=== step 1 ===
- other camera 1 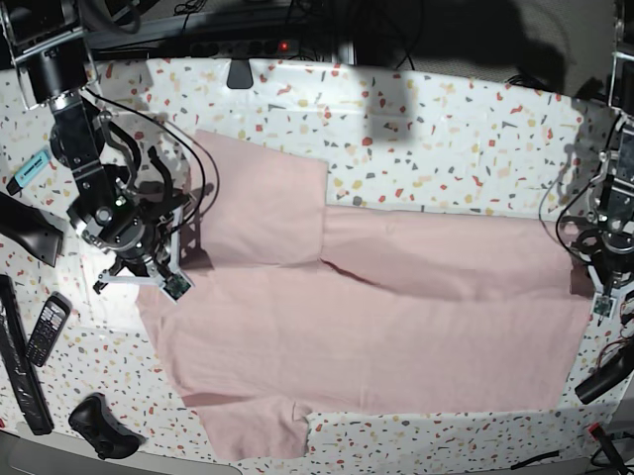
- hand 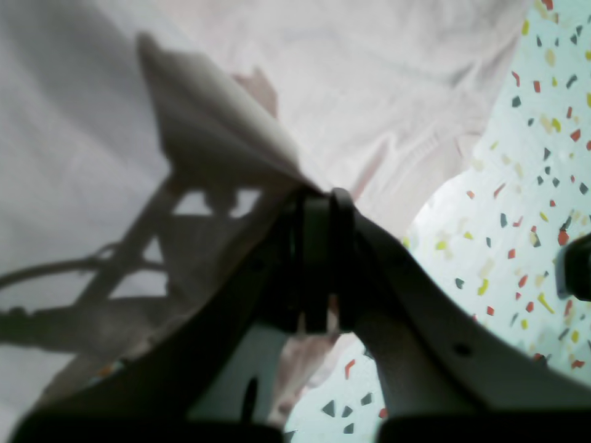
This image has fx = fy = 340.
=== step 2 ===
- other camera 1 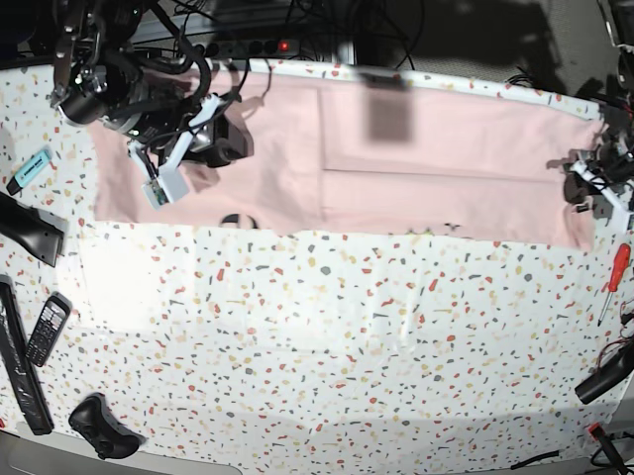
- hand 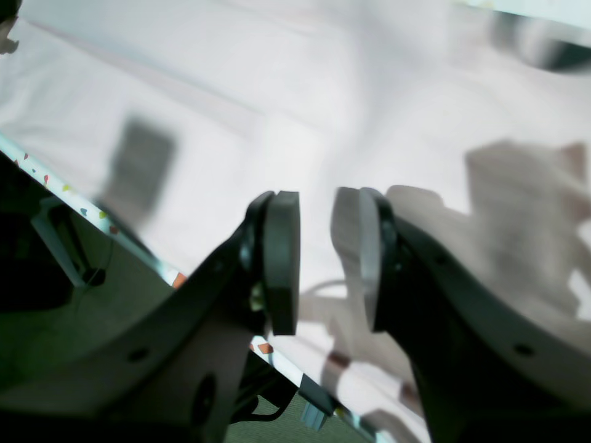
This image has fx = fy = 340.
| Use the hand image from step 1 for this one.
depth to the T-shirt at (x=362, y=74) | 17.2 cm |
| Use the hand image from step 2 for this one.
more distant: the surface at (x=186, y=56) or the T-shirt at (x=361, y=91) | the surface at (x=186, y=56) |
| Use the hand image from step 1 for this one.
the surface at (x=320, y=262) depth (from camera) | 8.9 cm |
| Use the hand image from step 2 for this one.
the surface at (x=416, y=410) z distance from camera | 17.1 cm |
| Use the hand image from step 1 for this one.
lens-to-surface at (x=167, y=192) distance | 13.3 cm |
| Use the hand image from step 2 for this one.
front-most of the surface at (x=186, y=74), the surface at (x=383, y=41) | the surface at (x=383, y=41) |
